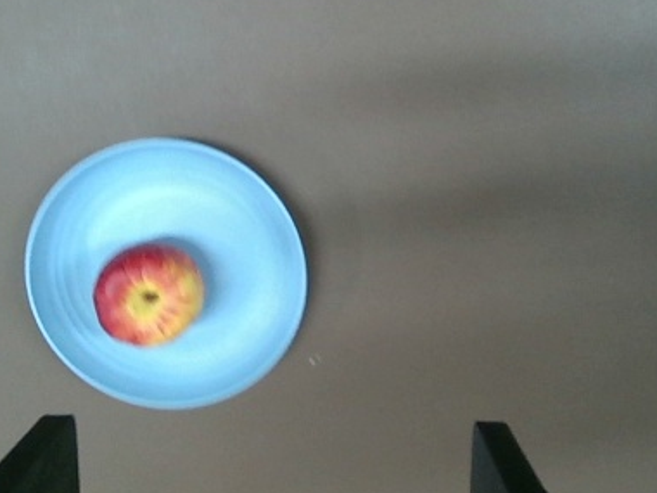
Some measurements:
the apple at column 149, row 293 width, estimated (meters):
0.071
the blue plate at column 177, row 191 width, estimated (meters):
0.198
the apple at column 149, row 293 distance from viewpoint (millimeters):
440
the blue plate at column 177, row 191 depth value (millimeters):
484
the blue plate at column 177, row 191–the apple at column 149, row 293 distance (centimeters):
8.2
